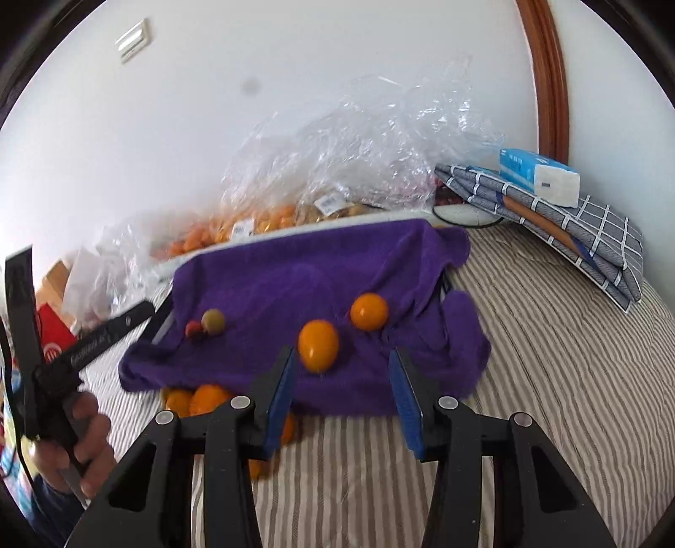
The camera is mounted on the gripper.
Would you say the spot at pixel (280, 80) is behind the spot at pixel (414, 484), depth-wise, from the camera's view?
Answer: yes
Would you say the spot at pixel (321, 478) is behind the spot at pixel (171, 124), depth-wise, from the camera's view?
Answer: no
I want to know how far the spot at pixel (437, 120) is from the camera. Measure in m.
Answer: approximately 0.233 m
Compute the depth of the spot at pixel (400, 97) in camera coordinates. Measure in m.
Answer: approximately 0.262 m
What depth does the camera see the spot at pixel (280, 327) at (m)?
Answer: approximately 0.243 m
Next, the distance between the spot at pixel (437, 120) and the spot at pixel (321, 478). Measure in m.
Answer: approximately 0.347 m
